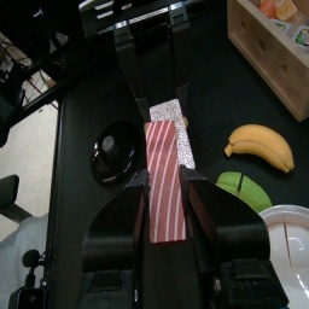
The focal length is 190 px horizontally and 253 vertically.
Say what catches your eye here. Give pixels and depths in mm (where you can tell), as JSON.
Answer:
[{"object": "pot", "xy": [115, 151], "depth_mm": 374}, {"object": "salmon", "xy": [163, 183]}, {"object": "desk", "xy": [240, 98], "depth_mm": 344}]

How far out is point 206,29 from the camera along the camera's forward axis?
46.5 cm

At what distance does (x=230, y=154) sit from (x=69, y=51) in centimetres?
62.3

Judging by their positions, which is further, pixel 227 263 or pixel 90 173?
pixel 90 173

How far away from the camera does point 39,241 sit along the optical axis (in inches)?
19.46

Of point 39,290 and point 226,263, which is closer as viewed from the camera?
point 226,263

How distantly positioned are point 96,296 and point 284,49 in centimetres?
33.2

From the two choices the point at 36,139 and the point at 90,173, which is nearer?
the point at 90,173

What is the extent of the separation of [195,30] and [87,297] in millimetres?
514

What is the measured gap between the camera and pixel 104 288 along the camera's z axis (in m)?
0.068

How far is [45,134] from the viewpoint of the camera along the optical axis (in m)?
1.778

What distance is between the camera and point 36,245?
0.495m

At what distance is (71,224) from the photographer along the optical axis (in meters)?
0.372

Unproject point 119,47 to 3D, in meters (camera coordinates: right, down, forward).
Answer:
(-0.039, -0.092, 0.216)

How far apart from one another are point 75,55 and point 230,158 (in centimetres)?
57.7

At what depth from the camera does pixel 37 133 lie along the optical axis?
183.4 centimetres

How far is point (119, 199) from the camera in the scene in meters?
0.097

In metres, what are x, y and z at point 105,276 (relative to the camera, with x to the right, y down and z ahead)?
(-0.018, 0.034, 0.070)
